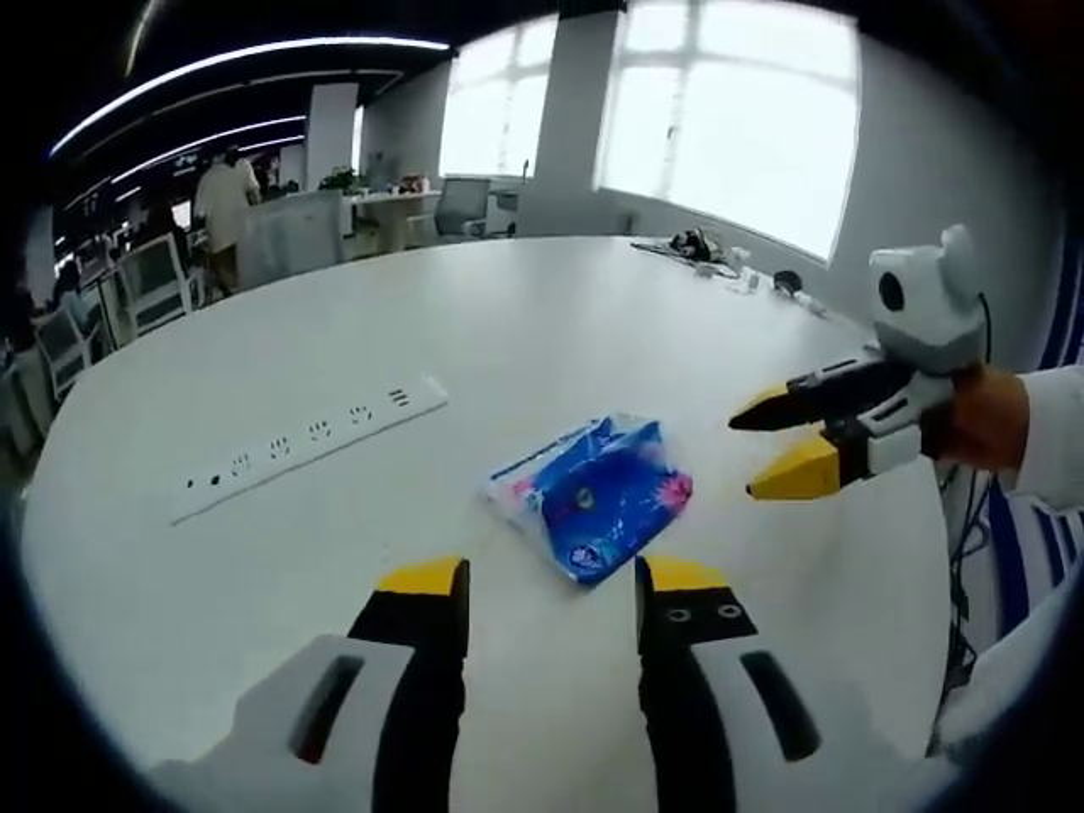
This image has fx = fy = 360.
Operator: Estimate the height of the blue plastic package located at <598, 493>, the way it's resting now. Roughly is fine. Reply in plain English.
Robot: I'd say 2 in.
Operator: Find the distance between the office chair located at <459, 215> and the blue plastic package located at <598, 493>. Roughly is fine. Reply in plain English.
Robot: Somewhere around 111 in.
